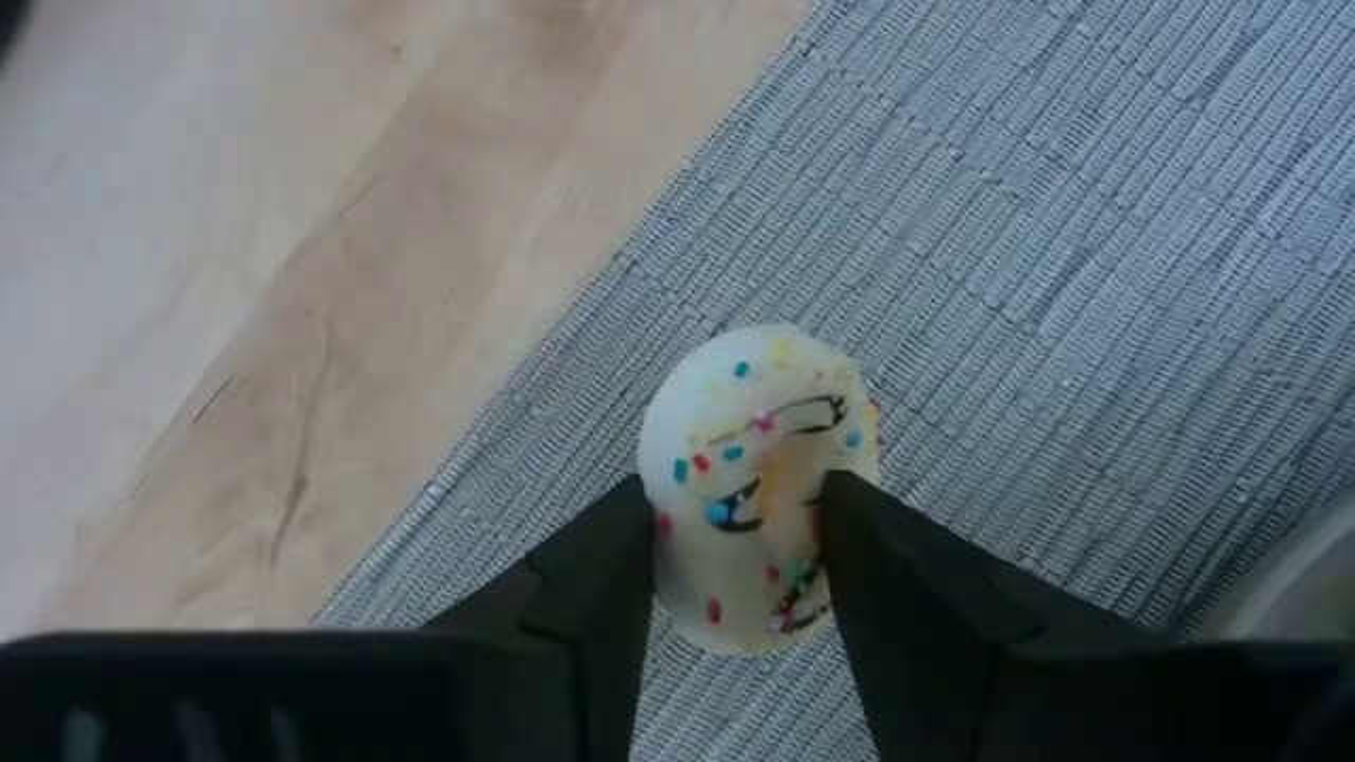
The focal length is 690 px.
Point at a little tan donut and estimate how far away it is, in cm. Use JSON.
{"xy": [756, 458], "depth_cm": 10.1}
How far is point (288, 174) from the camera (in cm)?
13.2
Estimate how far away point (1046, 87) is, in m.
0.129
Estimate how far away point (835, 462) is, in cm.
10.5
